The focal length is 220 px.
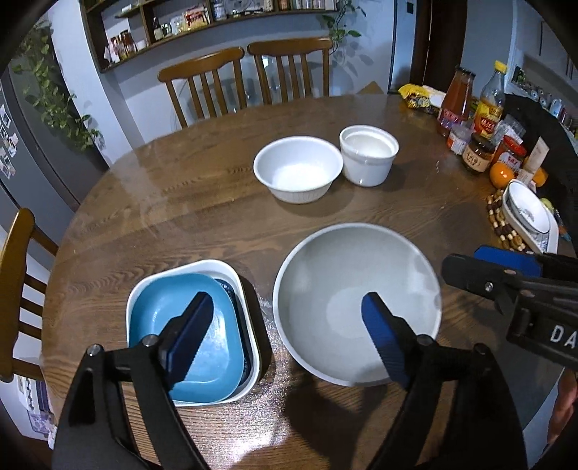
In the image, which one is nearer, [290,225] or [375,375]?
[375,375]

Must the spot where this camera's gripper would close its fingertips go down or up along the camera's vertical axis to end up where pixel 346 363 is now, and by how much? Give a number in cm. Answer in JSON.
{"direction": "down", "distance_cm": 7.2}

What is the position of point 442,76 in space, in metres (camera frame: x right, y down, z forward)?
(2.120, -2.227, 1.925)

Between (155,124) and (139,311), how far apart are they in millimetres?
1365

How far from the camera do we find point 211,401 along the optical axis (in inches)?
5.40

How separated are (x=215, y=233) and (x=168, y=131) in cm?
129.4

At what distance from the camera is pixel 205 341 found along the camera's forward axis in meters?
0.189

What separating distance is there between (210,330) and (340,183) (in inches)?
10.12

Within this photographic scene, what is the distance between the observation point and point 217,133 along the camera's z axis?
0.433 meters

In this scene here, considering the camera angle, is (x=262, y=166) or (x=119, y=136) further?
(x=119, y=136)

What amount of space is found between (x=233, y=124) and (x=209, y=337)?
1.460 ft

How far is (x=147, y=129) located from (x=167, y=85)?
450 mm

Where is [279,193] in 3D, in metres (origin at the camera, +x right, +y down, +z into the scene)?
(-0.013, -0.051, 0.262)

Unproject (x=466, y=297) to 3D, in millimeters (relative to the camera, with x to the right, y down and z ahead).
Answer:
(212, 73, 196)

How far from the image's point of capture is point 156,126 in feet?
3.577

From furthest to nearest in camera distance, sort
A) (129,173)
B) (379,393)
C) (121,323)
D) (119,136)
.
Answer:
(119,136)
(129,173)
(121,323)
(379,393)

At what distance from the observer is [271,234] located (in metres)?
0.270

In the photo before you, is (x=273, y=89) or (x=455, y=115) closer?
(x=455, y=115)

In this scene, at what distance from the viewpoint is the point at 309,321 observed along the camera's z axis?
0.193m

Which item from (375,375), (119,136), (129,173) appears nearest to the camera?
(375,375)

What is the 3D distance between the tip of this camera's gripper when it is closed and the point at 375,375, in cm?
9.3

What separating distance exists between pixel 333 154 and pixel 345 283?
0.171 m

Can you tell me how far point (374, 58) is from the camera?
1022 mm

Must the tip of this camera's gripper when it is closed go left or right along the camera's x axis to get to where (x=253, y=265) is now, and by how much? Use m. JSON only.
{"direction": "left", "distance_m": 0.041}

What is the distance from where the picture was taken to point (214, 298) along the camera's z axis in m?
0.203

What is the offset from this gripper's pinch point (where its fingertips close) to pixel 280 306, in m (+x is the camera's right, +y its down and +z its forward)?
(-0.007, 0.019, 0.036)

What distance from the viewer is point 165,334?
0.238 feet
